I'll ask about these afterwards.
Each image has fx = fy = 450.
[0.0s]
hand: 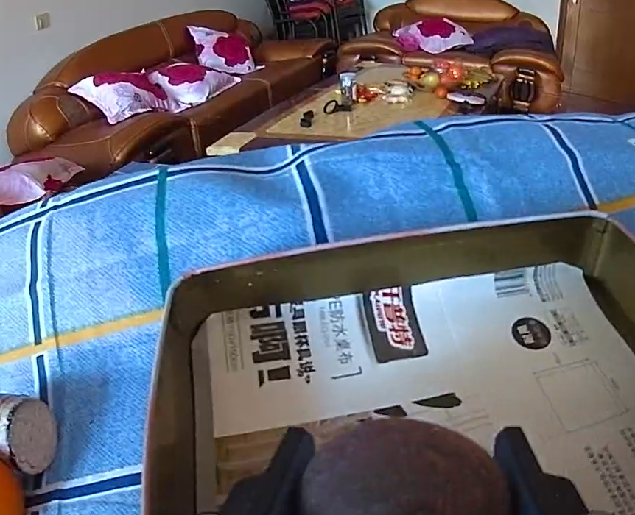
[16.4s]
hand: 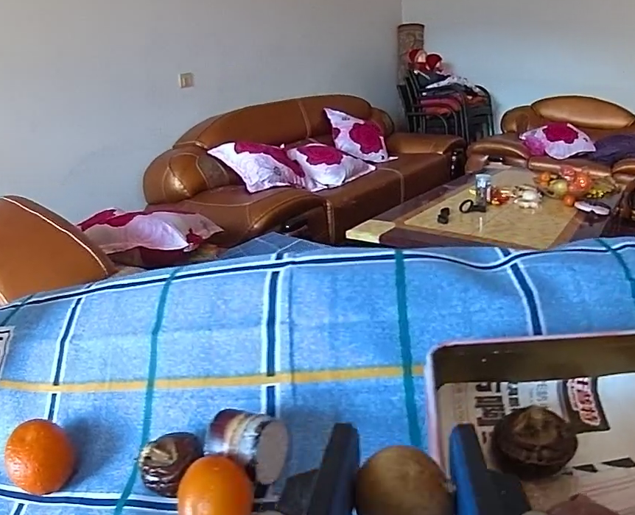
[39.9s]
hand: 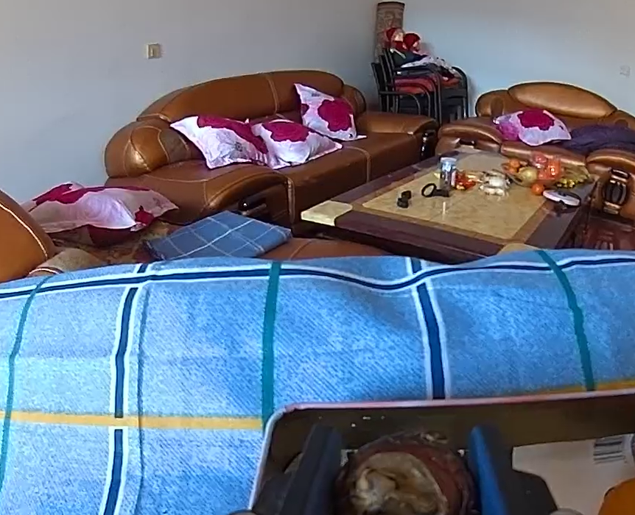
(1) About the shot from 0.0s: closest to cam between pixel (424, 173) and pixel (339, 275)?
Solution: Pixel (339, 275), by the look of it.
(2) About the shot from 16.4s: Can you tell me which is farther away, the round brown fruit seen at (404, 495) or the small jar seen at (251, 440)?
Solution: My answer is the small jar.
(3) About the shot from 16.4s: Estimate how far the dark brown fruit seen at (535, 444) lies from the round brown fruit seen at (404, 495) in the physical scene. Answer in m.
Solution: I'd say 0.112 metres.
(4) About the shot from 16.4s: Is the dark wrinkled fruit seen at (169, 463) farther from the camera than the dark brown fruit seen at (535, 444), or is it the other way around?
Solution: My answer is the dark wrinkled fruit.
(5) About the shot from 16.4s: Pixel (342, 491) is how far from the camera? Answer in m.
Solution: About 0.090 metres from the camera.
